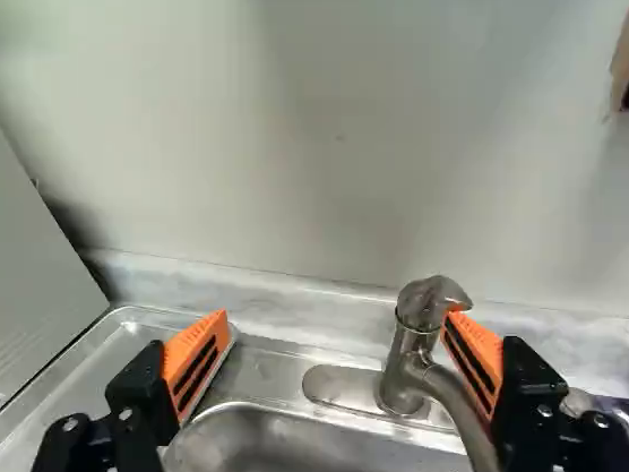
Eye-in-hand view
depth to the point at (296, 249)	15.4 inches
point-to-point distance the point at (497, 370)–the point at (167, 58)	15.4 inches
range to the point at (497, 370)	4.3 inches
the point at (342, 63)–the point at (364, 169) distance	4.0 inches
